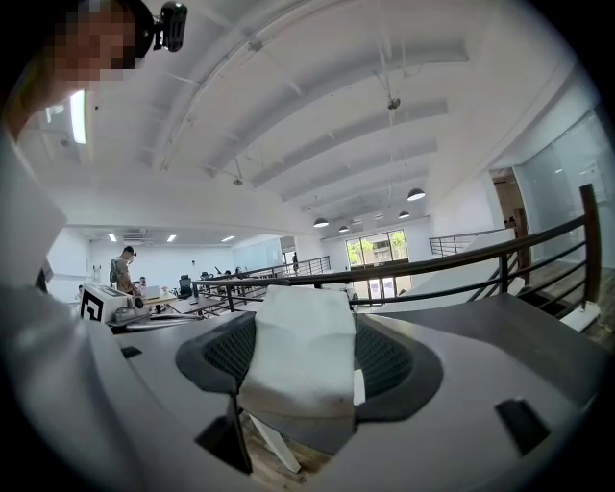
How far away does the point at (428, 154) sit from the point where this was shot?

325.4 cm

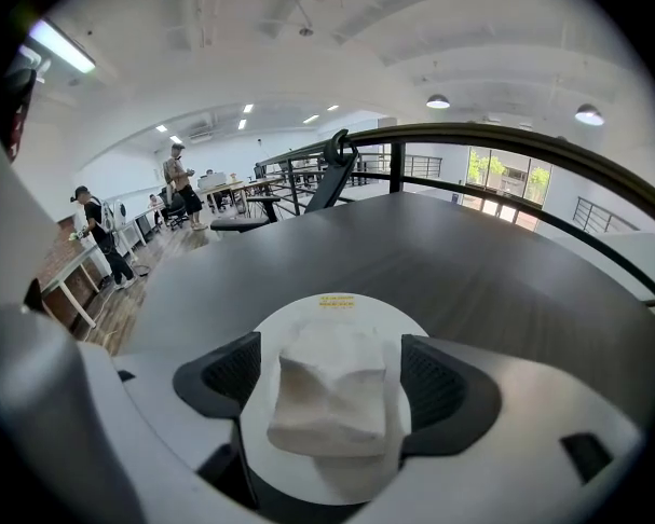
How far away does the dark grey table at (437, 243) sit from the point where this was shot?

24.7 cm

